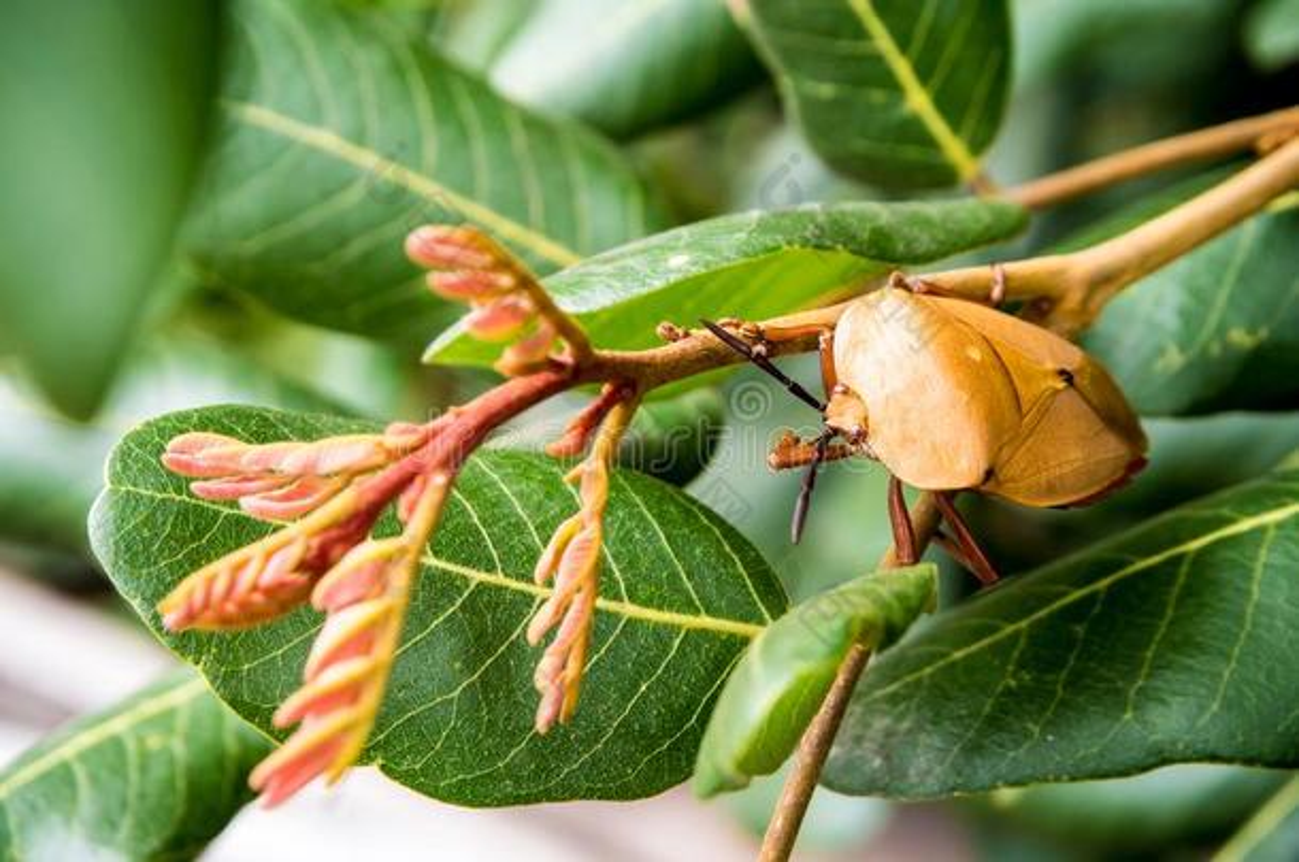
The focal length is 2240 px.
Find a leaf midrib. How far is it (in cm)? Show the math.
Position in the image: (510, 579)
Endpoints: (113, 484), (752, 637)
Size in pixels = sqrt((752 - 113)**2 + (637 - 484)**2) = 657 px
Actual size ~ 5.2 cm
Depth = focal length * actual size / size in pixels = 2240 * 5.2 / 657 = 17.7 cm
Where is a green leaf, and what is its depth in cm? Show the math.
Position in the image: (475, 618)
Endpoints: (92, 535), (725, 675)
Size in pixels = sqrt((725 - 92)**2 + (675 - 535)**2) = 648 px
Actual size ~ 5.0 cm
Depth = focal length * actual size / size in pixels = 2240 * 5.0 / 648 = 17.3 cm
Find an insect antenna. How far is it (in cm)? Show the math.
Position in the image: (765, 365)
Endpoints: (701, 320), (825, 409)
Size in pixels = sqrt((825 - 701)**2 + (409 - 320)**2) = 153 px
Actual size ~ 1.1 cm
Depth = focal length * actual size / size in pixels = 2240 * 1.1 / 153 = 16.1 cm
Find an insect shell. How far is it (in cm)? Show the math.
Position in the image: (980, 403)
Endpoints: (835, 347), (1142, 462)
Size in pixels = sqrt((1142 - 835)**2 + (462 - 347)**2) = 328 px
Actual size ~ 2.3 cm
Depth = focal length * actual size / size in pixels = 2240 * 2.3 / 328 = 15.7 cm
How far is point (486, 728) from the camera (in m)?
0.171
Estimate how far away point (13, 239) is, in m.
0.126
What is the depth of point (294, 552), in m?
0.139
